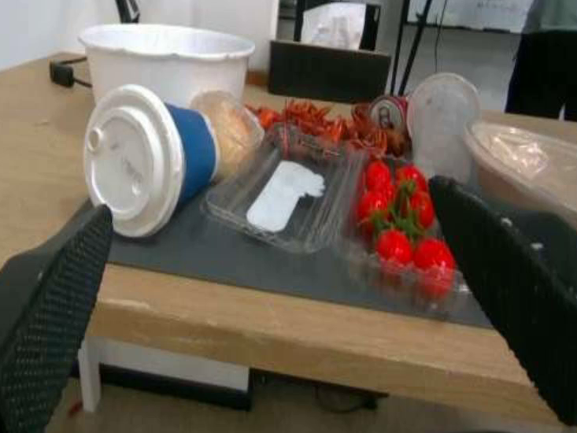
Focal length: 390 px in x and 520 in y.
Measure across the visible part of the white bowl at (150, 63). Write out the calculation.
Real size: about 18.2 cm
Edge pixels: (87, 61), (247, 68)
Apparent size = sqrt((247 - 87)^2 + (68 - 61)^2) = 160 px
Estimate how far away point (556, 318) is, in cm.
7.1
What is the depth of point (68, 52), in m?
0.877
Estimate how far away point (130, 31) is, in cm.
56.0
